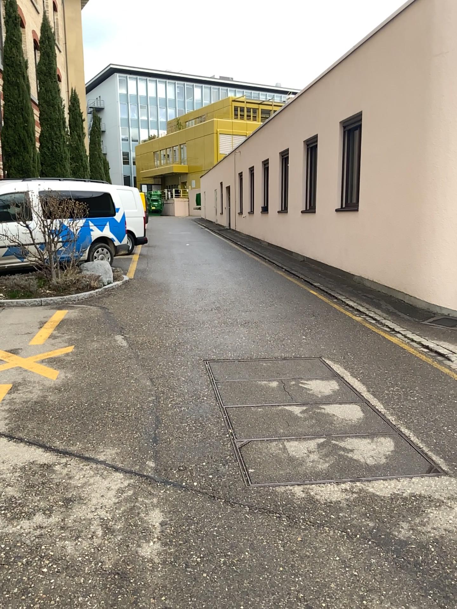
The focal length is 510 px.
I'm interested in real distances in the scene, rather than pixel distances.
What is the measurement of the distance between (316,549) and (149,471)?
1.06 metres

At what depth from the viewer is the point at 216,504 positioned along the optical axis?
262 cm

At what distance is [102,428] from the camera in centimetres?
345

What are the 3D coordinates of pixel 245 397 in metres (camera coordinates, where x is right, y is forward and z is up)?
(0.14, 4.09, -0.80)

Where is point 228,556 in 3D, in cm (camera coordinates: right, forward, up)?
(0, 222, -114)

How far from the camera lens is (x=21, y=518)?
8.00 feet

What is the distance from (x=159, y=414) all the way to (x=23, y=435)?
3.04 feet

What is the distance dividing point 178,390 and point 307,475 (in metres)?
1.55

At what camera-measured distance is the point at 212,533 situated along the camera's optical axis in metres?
2.38

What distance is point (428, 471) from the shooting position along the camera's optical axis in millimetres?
3006

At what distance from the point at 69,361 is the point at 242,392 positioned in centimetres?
173

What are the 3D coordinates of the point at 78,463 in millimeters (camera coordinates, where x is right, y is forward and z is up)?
(-873, 2973, -974)

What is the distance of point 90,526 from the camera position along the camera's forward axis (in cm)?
241

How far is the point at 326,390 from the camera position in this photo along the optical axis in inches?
167

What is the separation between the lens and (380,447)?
3291 mm

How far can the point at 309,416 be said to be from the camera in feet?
12.3

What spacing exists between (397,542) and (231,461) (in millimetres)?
1058
